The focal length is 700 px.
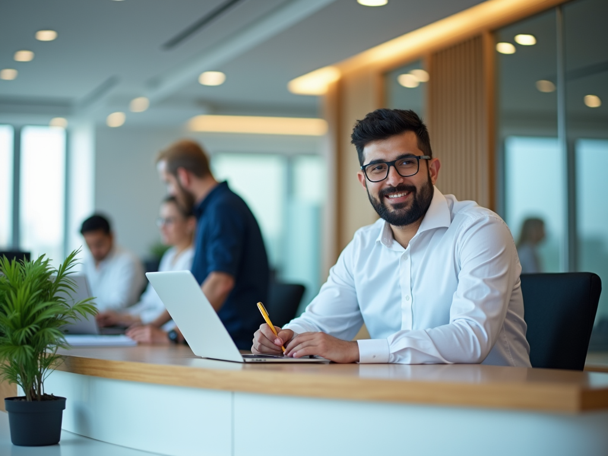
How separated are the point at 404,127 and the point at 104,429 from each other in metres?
1.29

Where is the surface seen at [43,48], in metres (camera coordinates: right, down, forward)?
(-2.46, -1.69, 6.66)

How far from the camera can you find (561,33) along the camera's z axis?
4.82 meters

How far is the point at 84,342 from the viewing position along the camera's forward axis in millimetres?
2689

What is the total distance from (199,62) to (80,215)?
3.89 meters

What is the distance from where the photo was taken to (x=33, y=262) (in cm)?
200

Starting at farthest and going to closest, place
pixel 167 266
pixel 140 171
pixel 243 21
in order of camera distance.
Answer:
pixel 140 171 > pixel 243 21 > pixel 167 266

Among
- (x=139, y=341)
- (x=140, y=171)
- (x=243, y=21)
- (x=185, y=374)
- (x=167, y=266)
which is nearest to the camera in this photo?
(x=185, y=374)

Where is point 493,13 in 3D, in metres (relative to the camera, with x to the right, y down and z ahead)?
(1.42, -1.61, 5.28)

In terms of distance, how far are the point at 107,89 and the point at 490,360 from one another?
23.3 feet

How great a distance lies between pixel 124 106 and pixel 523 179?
5.49 metres

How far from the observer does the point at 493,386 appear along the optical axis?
53.3 inches

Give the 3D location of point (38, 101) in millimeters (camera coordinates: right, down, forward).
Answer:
(-3529, -1684, 9344)

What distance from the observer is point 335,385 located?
147cm

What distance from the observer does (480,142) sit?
213 inches

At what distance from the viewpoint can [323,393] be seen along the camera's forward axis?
1.48m

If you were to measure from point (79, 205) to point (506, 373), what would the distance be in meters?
9.32

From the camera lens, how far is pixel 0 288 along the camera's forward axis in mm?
1959

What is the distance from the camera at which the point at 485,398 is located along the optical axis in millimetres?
1359

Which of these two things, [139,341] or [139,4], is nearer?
[139,341]

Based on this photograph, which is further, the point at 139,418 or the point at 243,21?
the point at 243,21

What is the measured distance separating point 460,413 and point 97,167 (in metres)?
9.11

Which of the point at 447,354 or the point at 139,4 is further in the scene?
the point at 139,4
